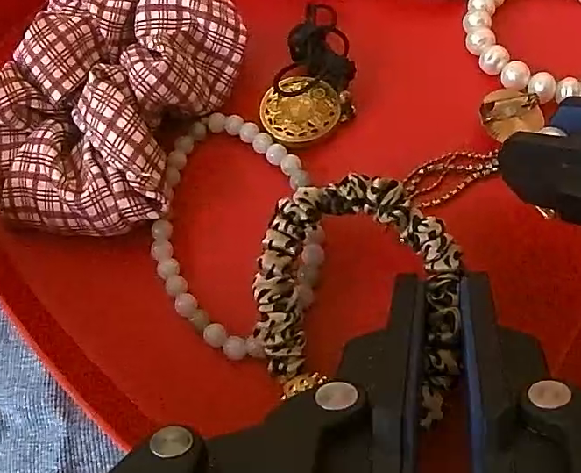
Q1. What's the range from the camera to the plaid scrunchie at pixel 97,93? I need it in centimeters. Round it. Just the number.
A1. 13

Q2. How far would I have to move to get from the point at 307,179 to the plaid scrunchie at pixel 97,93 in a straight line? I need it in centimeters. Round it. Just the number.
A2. 6

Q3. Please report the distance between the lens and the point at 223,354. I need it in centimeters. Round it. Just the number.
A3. 13

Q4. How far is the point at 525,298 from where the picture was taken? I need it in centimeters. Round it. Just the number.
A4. 13

